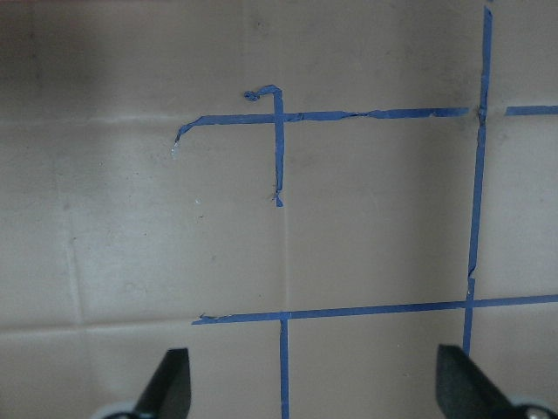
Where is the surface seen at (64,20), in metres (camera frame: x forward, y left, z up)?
(0.415, 0.222, 0.196)

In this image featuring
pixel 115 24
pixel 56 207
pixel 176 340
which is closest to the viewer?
pixel 115 24

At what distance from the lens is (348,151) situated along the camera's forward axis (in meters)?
0.464

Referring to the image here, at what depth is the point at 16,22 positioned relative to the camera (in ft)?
1.349

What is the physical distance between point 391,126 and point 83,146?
34.4 centimetres

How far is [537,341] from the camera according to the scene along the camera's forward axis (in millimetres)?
534

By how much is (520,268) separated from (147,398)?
524 mm

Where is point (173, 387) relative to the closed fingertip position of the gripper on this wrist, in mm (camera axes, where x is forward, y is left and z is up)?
(-35, 45, 3)

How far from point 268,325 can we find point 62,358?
25.2cm

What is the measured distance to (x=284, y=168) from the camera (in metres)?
0.463

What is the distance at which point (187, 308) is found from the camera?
1.600 feet

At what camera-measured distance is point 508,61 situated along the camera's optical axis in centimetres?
45.6

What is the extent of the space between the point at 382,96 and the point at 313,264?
0.686ft

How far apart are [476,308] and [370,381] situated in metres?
0.164

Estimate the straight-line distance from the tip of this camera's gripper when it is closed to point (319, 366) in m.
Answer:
0.384

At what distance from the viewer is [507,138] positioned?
474 mm

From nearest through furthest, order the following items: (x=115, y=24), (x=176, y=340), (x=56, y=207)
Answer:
(x=115, y=24) → (x=56, y=207) → (x=176, y=340)

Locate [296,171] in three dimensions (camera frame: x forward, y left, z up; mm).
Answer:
(464, -19, 45)

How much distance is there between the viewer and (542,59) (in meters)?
0.458

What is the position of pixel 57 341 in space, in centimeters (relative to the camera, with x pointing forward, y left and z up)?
(48.3, 26.7, -15.6)

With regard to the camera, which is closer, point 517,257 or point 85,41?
point 85,41

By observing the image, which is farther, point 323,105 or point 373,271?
point 373,271

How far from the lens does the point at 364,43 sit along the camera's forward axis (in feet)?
1.448

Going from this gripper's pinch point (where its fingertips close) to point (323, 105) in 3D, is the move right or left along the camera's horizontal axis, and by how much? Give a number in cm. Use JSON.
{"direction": "right", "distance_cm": 3.6}

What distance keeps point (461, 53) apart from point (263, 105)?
0.750 feet

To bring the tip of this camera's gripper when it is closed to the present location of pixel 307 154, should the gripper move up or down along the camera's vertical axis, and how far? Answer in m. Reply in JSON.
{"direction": "up", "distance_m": 0.123}

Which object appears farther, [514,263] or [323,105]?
[514,263]
